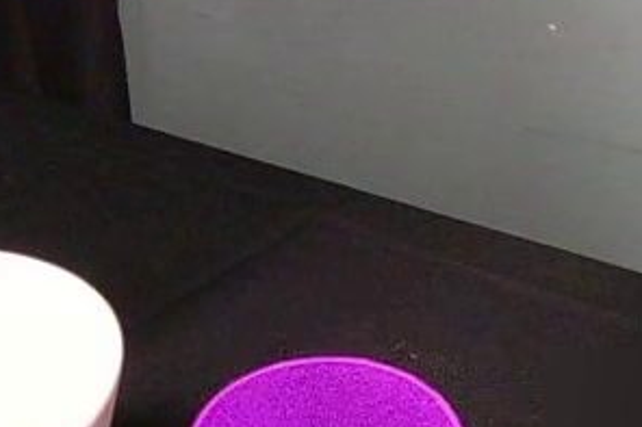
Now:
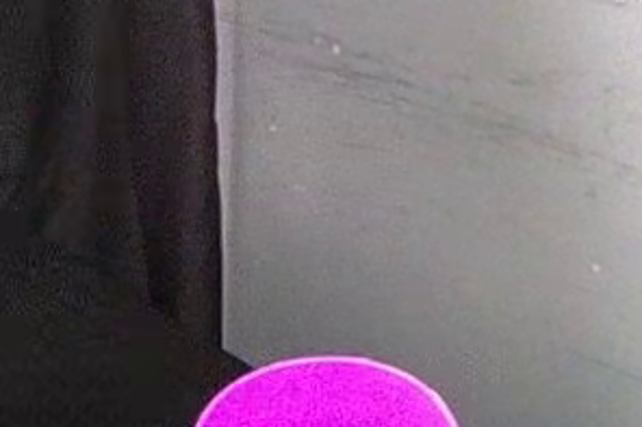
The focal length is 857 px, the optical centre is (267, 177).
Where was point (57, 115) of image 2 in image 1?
out of view
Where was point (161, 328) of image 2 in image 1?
[69, 114]
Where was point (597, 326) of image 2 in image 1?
[557, 93]
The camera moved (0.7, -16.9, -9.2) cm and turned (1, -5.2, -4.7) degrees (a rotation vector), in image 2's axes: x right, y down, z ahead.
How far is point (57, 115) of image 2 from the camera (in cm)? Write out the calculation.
Match in image 1: out of view, so can't triangulate
Depth: about 96.9 cm
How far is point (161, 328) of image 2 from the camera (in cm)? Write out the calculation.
Match in image 1: (69, 114)
Lens distortion: small
With the camera's turn undone = (69, 114) rotated by (-1, 5.2, 4.7) degrees = (155, 117)
Shift in y = 117 - 328 = -211 px
Pixels from centre = 117 - 177 = -60 px
Depth = (focal length * move down - pixels from centre * move ahead) / shift = (857 * (-16.9) - (-60) * (-9.2)) / (-211) = (-14483.3 - 552) / (-211) = -15035.3 / (-211) = 71.3 cm
